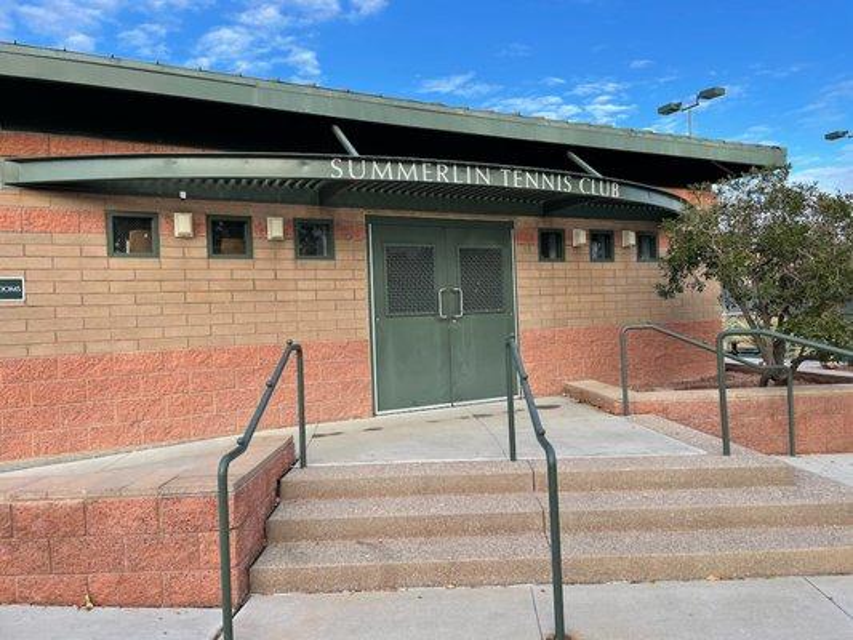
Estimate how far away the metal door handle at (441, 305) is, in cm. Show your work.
Edge pixels: (442, 287), (443, 319)
Actual span: about 36.4 cm
Span in pixels = sqrt((443 - 442)^2 + (319 - 287)^2) = 32 px
Focal length: about 710 px
Distance = focal length * actual span / span in pixels = 710 * 36.4 / 32 = 807.6 cm
